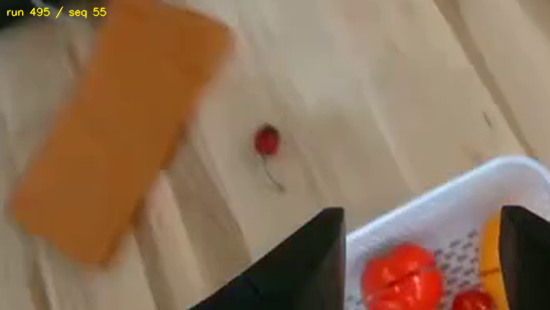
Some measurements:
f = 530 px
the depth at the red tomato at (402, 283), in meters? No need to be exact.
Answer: It's roughly 0.33 meters from the lens.
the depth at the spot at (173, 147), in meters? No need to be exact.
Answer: The depth is 0.47 meters.
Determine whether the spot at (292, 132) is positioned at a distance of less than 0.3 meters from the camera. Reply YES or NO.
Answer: NO.
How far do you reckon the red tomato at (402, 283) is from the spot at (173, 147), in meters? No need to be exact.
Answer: It comes to 0.23 meters.
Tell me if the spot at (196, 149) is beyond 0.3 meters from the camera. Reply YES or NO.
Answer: YES.
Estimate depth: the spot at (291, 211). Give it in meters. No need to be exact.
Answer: That's 0.42 meters.
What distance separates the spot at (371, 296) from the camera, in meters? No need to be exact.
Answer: The spot at (371, 296) sits about 0.34 meters away.
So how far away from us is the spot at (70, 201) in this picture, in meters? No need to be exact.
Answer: I'd say 0.49 meters.
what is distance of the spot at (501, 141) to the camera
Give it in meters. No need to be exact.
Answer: Roughly 0.37 meters from the viewpoint.
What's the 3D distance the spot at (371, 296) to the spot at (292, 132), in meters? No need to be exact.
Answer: Estimated: 0.15 meters.
